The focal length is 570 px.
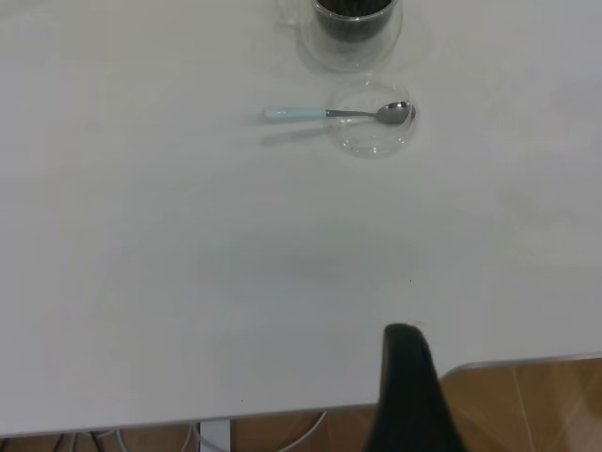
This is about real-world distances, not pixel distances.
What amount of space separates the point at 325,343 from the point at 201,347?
10.0 cm

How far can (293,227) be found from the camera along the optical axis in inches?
20.16

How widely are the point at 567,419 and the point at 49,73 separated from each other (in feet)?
3.67

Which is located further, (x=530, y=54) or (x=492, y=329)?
(x=530, y=54)

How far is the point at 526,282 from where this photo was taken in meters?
0.49

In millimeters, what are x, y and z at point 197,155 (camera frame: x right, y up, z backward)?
(-105, 73, -547)

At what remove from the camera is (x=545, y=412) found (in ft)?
3.88

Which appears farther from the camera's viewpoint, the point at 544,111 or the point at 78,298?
the point at 544,111

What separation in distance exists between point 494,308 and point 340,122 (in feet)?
0.74

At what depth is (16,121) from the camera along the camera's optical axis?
0.57 m

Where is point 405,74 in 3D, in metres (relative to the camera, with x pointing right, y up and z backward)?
(0.099, 0.160, -0.585)

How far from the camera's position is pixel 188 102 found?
57.5 cm

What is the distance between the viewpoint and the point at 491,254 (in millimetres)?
497

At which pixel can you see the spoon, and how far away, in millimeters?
(333, 114), 564 millimeters

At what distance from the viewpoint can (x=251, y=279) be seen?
0.49 metres

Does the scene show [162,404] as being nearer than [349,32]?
Yes

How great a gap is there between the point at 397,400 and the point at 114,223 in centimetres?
46.2

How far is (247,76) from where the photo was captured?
23.13 inches
